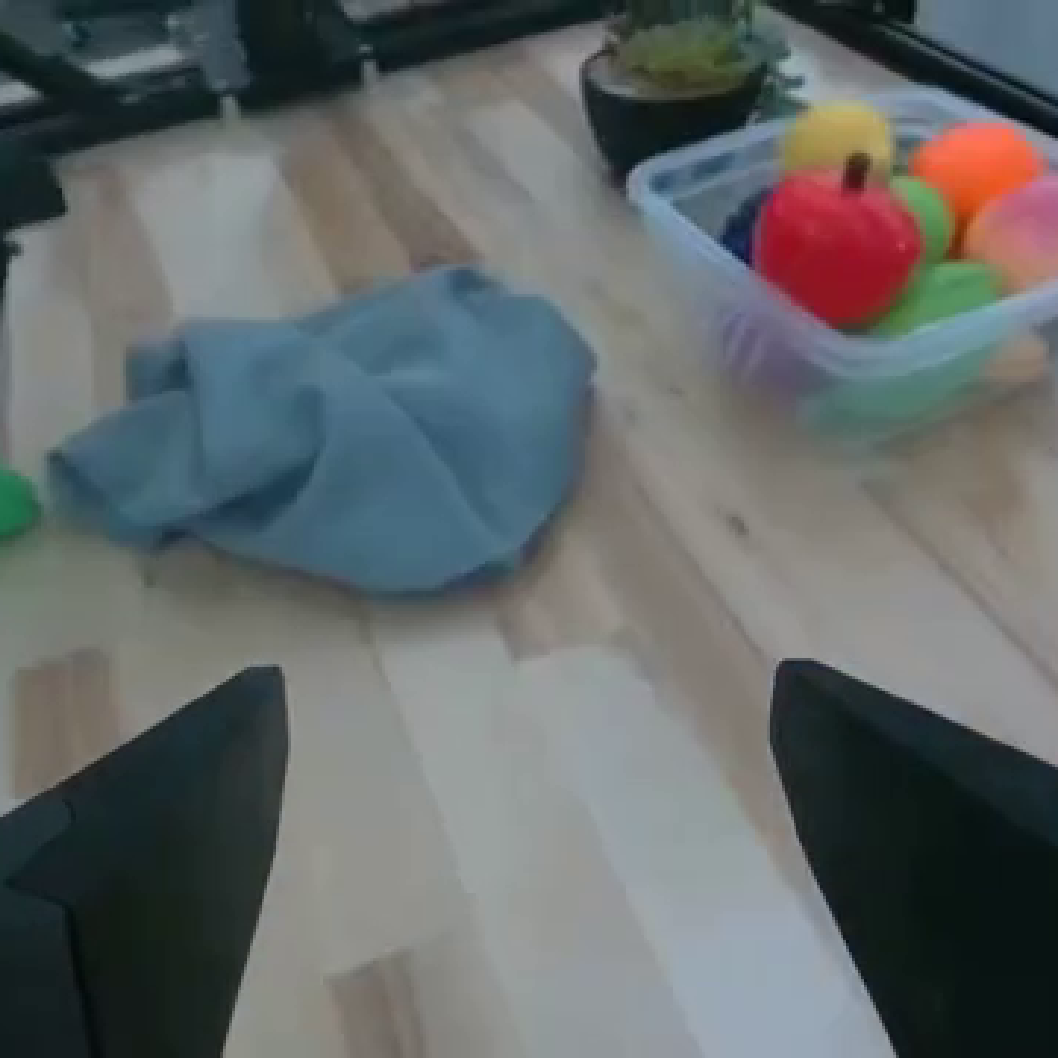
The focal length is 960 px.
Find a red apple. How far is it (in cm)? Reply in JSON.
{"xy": [836, 242], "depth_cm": 33.2}
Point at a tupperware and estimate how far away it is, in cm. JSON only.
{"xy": [909, 251], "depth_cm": 33.6}
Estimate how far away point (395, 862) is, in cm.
28.9
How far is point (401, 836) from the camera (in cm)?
29.5
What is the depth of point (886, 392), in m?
0.355
